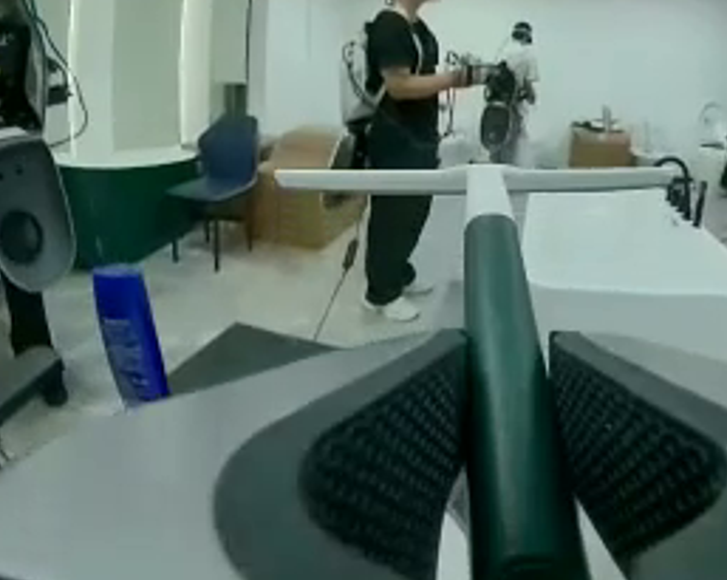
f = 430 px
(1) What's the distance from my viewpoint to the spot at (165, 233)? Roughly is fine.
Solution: About 294 centimeters from the camera.
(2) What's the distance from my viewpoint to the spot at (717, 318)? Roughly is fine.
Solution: About 100 centimeters from the camera.
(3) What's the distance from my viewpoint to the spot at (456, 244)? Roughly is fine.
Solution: About 300 centimeters from the camera.
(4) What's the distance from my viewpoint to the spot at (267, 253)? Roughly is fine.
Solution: About 296 centimeters from the camera.
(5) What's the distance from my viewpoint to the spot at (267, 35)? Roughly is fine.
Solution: About 403 centimeters from the camera.
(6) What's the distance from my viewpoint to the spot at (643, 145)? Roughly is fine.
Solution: About 394 centimeters from the camera.
